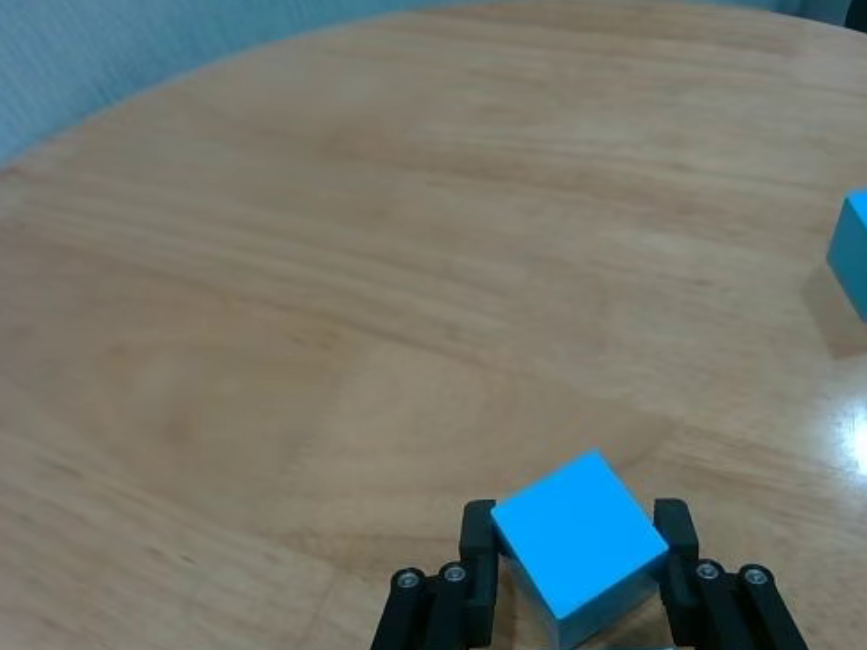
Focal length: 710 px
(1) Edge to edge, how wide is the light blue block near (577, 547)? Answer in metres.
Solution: My estimate is 0.030 m.
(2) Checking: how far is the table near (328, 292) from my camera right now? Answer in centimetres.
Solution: I'd estimate 26.2 cm.
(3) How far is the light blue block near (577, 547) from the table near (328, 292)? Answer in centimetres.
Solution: Best guess: 14.9 cm.
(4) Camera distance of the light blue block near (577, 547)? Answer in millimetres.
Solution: The light blue block near (577, 547) sits about 157 mm away.
